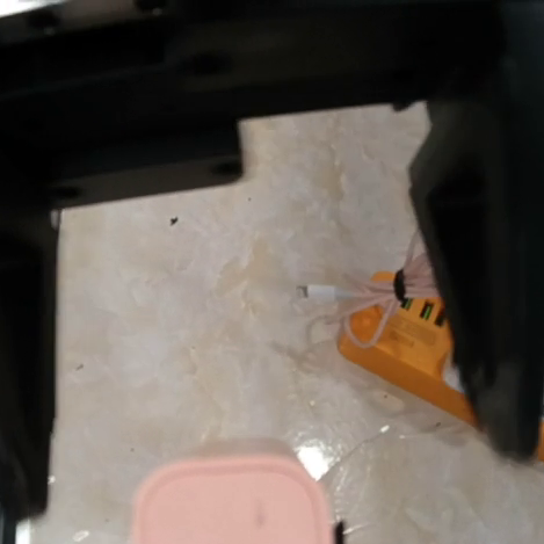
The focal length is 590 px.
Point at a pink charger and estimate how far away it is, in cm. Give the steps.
Position in the image: (240, 505)
Endpoints: (136, 499), (325, 499)
Apparent size = 325 - 136 = 189 px
True size ≈ 2.4 cm
Depth = focal length * true size / apparent size = 590 * 2.4 / 189 = 7.5 cm
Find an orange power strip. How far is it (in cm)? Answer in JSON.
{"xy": [411, 353], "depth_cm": 31.5}
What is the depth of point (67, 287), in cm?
35.5
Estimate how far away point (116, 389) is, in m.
0.33
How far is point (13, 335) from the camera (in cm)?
11.6
